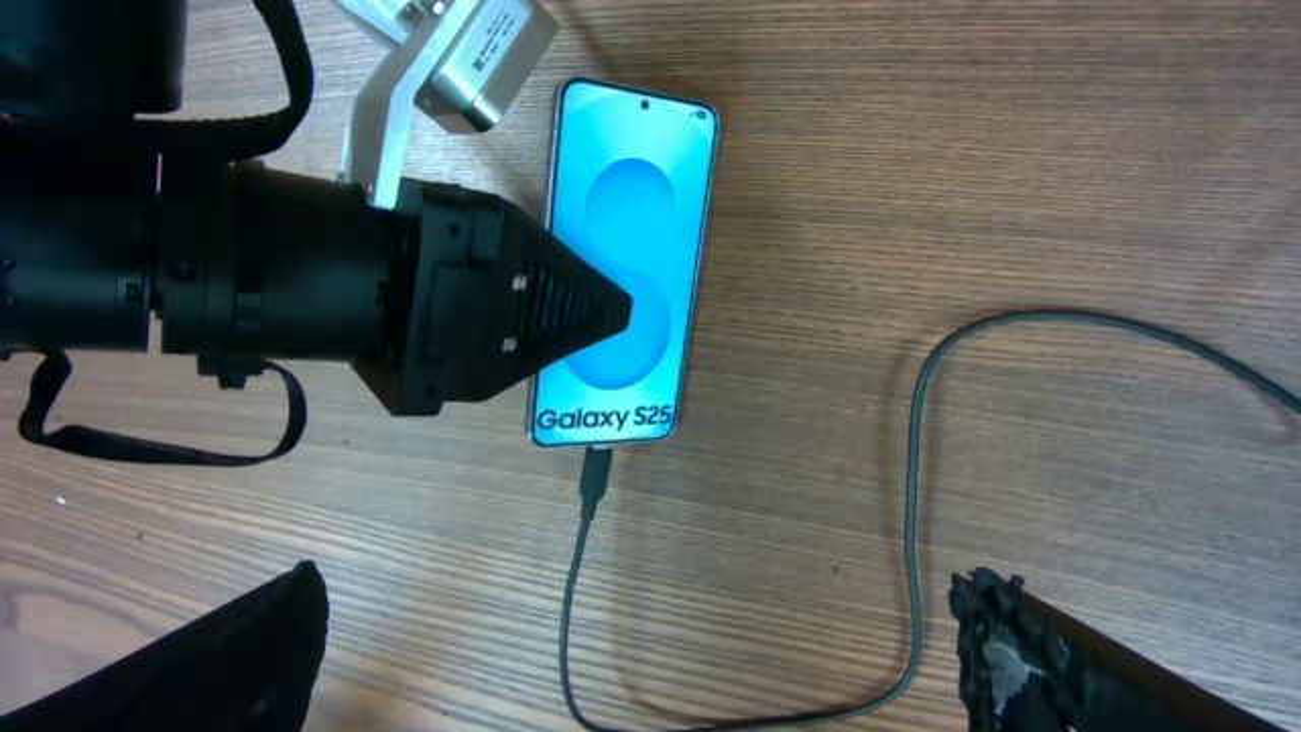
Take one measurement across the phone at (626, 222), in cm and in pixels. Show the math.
Real size ≈ 14.5 cm
Edge pixels: (603, 444), (641, 90)
Apparent size = sqrt((641 - 603)^2 + (444 - 90)^2) = 356 px
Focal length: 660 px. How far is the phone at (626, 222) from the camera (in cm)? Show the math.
Depth = focal length * real size / apparent size = 660 * 14.5 / 356 = 26.9 cm
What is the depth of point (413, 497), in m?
0.36
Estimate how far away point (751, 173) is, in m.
0.28
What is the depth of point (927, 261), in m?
0.27
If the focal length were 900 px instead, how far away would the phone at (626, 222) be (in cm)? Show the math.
Depth = focal length * real size / apparent size = 900 * 14.5 / 356 = 36.7 cm
